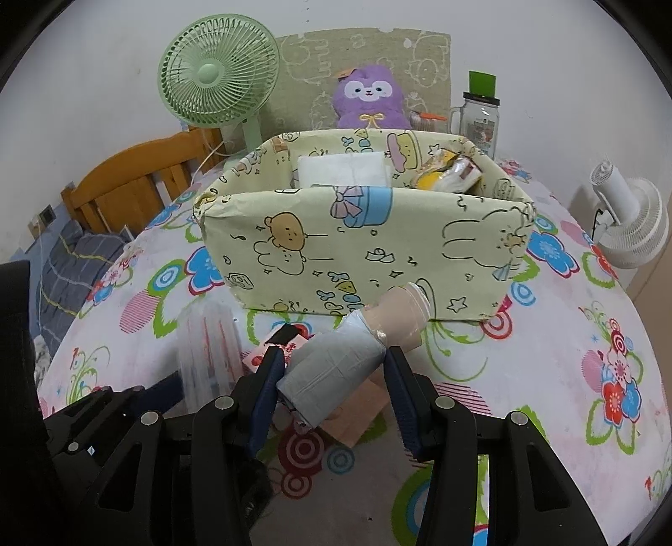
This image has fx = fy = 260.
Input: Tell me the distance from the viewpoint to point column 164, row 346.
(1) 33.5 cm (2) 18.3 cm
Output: (2) 18.3 cm
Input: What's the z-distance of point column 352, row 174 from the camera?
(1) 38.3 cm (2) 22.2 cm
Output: (2) 22.2 cm
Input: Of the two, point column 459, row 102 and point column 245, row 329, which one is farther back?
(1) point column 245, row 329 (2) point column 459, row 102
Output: (2) point column 459, row 102
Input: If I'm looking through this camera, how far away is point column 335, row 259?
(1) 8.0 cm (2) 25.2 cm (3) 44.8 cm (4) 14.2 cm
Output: (4) 14.2 cm
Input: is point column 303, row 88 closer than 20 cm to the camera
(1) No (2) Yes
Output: (1) No
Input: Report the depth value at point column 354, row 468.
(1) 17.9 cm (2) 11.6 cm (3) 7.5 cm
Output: (2) 11.6 cm
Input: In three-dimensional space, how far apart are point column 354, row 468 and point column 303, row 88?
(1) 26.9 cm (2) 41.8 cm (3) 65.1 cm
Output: (3) 65.1 cm
